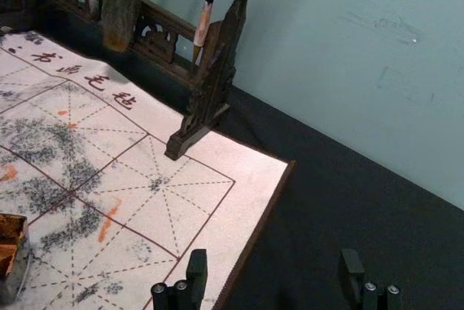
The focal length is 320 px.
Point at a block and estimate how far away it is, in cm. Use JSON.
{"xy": [12, 263], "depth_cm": 16.8}
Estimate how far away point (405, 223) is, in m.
0.343
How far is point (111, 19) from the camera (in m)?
0.285
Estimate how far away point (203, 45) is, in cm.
28.3
